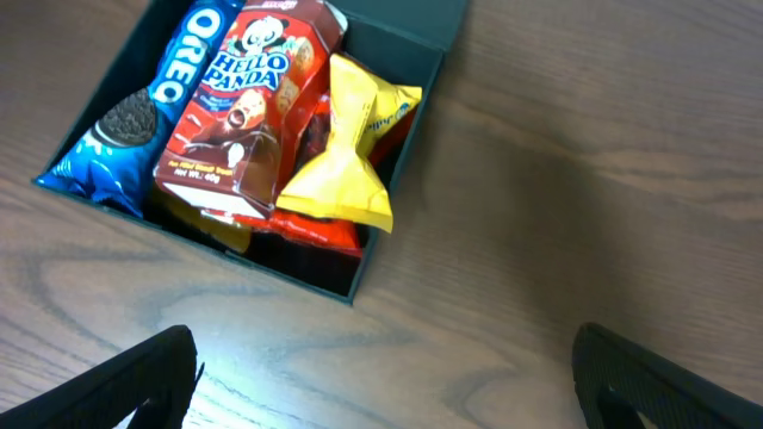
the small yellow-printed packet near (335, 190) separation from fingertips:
12.6 centimeters
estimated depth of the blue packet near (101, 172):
21.2 centimeters
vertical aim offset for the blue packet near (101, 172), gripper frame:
0.3 centimeters up
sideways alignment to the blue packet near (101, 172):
15.4 centimeters to the left
